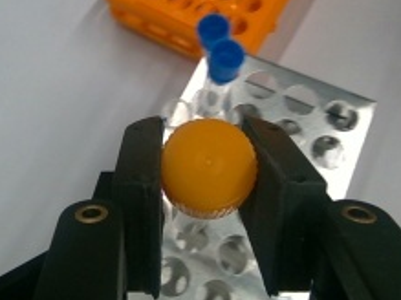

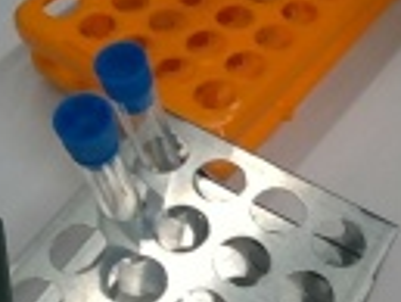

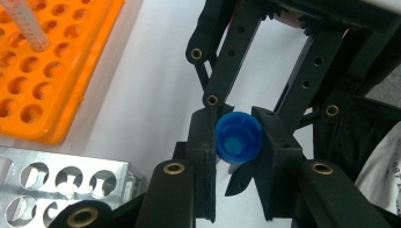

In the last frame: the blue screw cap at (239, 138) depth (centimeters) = 9.4
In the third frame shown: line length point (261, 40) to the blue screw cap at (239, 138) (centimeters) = 26.2
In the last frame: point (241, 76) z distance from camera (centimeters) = 30.4
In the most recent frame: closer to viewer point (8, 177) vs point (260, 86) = point (8, 177)
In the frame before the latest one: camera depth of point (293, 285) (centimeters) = 21.2
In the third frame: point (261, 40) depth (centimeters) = 32.5
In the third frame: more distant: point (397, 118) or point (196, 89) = point (397, 118)
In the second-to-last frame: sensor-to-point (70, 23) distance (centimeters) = 32.2
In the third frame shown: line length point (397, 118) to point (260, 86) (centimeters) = 29.7
